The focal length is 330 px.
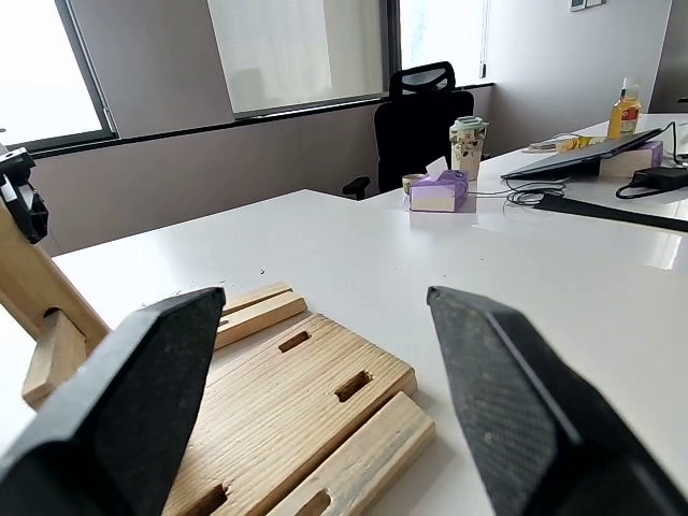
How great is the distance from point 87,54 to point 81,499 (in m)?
1.506

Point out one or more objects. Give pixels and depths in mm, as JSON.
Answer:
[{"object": "board", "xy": [306, 391], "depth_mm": 268}]

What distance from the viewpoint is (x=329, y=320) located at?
0.352m

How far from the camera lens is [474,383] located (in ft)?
0.251

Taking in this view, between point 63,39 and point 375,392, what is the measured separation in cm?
159.7

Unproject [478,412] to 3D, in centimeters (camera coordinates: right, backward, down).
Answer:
(3.3, -7.5, 3.1)

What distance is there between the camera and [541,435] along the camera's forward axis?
0.178 feet

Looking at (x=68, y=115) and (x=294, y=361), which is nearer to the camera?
(x=294, y=361)

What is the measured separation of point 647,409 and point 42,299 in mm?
435

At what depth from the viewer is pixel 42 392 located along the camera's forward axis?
14.3 cm

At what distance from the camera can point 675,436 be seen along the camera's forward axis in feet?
0.706

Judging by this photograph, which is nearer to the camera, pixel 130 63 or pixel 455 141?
pixel 455 141

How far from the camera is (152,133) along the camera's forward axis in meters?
1.243

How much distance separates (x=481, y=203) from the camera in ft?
2.322

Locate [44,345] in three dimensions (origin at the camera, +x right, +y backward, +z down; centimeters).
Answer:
(-16.6, -18.5, 3.9)

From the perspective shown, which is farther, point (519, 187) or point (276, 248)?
point (519, 187)

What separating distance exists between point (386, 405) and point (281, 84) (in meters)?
1.712

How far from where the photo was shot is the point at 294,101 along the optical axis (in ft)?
5.382
